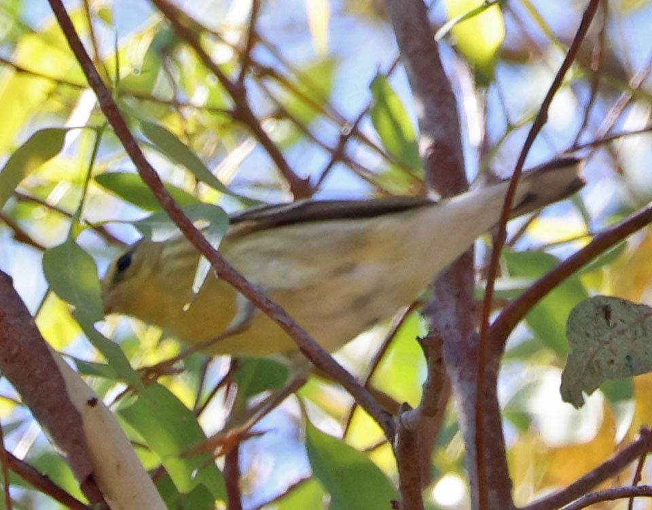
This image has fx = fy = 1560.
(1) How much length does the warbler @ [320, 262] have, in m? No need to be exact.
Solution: 0.14
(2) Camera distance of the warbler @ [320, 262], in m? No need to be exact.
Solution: 0.44
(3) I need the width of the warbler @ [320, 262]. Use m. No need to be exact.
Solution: 0.04
